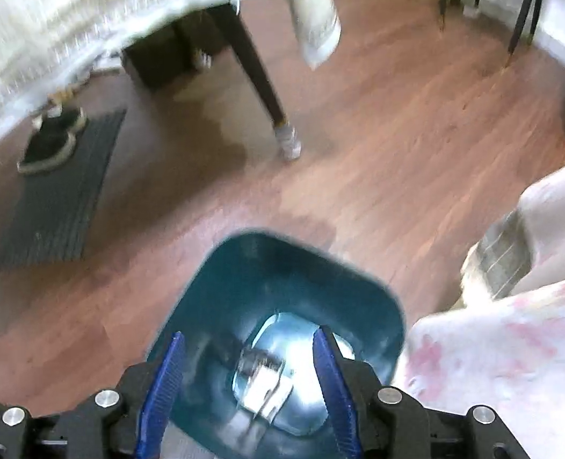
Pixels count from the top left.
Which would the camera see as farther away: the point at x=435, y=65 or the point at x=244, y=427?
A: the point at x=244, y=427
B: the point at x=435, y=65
B: the point at x=435, y=65
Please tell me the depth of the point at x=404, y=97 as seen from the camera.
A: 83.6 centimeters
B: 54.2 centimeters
A: 83.6 centimeters
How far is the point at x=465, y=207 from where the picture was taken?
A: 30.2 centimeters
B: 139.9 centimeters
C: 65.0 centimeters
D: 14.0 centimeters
C: 65.0 centimeters
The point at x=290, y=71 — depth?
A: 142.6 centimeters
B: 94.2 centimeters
B: 94.2 centimeters
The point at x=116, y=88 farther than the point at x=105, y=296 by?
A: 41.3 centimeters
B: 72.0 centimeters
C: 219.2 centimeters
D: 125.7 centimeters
A: 41.3 centimeters
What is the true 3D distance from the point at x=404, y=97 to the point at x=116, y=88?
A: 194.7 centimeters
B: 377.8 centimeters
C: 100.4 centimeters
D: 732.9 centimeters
C: 100.4 centimeters
